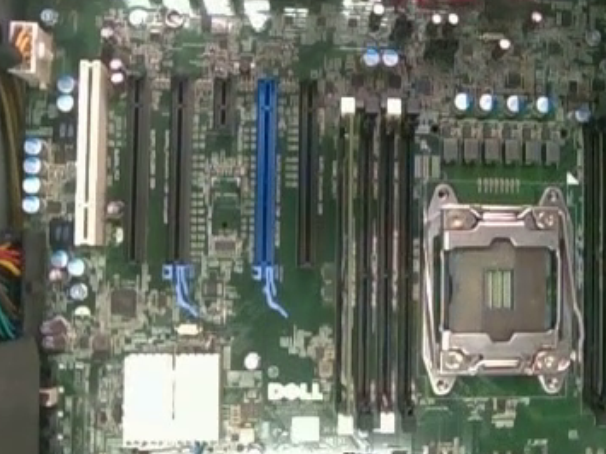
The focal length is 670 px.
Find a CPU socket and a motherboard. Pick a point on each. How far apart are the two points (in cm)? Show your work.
CPU socket: at (502, 313), depth ≈ 33.8 cm
Motherboard: at (350, 227), depth ≈ 33.5 cm
Difference in the image plane ≈ 8.8 cm
Depth difference = 33.8 − 33.5 = 0.3 cm
Distance = √(difference in the image plane² + depth difference²) = √(8.8² + 0.3²) = 8.8 cm
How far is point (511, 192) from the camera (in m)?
0.34
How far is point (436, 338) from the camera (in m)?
0.34
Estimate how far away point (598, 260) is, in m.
0.34
